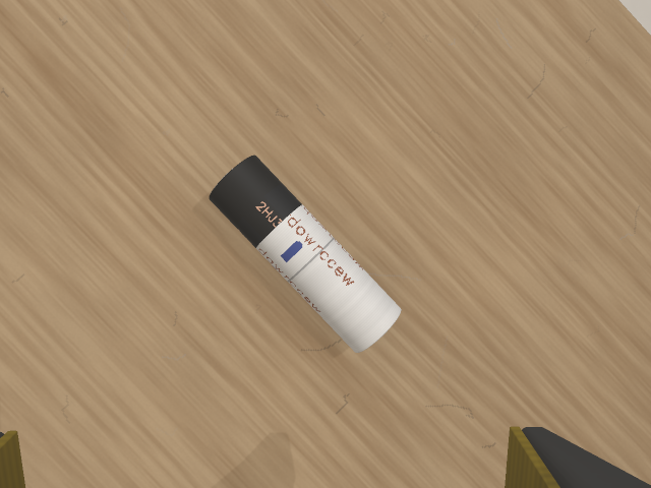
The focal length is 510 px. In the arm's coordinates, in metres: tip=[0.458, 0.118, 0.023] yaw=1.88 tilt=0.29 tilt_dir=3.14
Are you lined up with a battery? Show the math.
Battery: at (305, 253)
Going straight down, the gripper lands at: (269, 377)
Error right in the image ≈ 0.011 m
Error up in the image ≈ 0.042 m
Image right, in the arm's axes = (cos(yaw), sin(yaw)) = (cos(1.88), sin(1.88)) = (-0.304, 0.953)
Image up, in the arm's axes = (-sin(yaw), cos(yaw)) = (-0.953, -0.304)
Move = error right × image right + error up × image up = 0.011 × (-0.304, 0.953) + 0.042 × (-0.953, -0.304) = (-0.043, -0.002) m
Target = tip + move = (0.458, 0.118) + (-0.043, -0.002) = (0.415, 0.116) m
Distance to move = √((-0.043)² + (-0.002)²) = 0.043 m
Lined up (within 0.02 m)? 0.043 ≥ 0.02, so no
